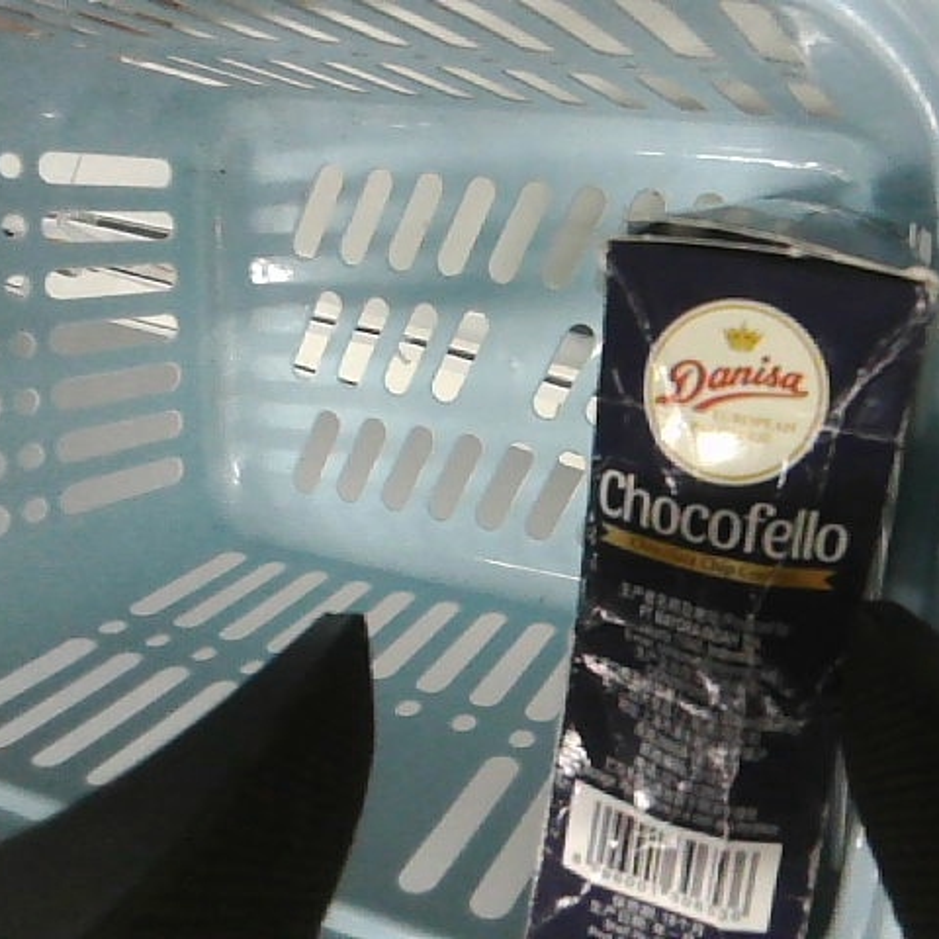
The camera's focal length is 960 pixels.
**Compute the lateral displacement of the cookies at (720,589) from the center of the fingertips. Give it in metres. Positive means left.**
-0.014

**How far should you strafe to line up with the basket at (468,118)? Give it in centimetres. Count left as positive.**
3.9

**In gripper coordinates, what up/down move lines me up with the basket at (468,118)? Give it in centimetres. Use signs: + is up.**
5.8

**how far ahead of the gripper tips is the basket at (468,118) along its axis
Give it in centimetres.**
19.7

